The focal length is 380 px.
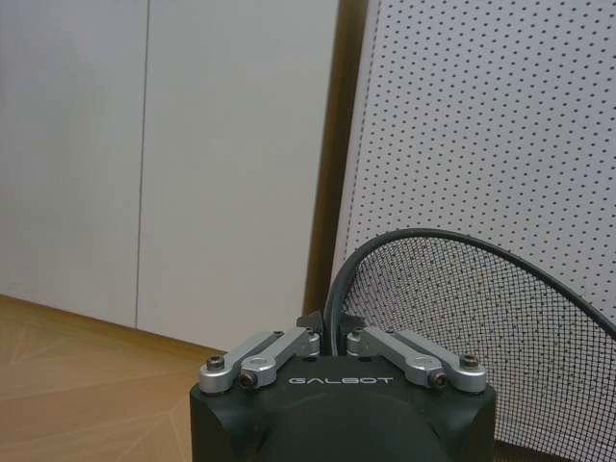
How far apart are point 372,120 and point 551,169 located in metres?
0.254

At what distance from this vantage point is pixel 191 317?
743 mm

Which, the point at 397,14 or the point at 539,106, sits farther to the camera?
the point at 397,14

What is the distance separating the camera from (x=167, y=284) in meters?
0.746

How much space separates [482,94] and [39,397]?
0.866 meters

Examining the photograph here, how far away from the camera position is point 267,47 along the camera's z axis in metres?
0.612

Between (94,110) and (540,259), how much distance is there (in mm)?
819

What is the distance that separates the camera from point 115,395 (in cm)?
68.3

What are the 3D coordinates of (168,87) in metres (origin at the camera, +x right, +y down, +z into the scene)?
(-0.252, -0.269, 0.678)

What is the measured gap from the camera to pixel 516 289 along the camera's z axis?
63.3cm

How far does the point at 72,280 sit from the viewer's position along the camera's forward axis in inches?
32.08

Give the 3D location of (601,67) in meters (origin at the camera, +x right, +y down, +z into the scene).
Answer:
(0.370, -0.214, 0.476)

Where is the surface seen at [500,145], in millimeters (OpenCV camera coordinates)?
(265, -125, 520)

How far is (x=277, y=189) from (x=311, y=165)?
0.237ft

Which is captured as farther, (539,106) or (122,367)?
(122,367)

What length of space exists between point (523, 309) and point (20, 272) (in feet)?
3.379

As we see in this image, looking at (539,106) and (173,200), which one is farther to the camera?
(173,200)

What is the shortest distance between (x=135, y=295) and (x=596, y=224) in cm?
80.0

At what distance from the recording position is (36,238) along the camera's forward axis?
822mm

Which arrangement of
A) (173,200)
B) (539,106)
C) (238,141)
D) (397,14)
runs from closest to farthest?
(539,106)
(397,14)
(238,141)
(173,200)

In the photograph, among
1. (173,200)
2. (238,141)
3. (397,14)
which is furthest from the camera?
(173,200)

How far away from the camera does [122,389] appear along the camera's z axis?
699 mm

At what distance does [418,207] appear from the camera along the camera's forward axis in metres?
0.564
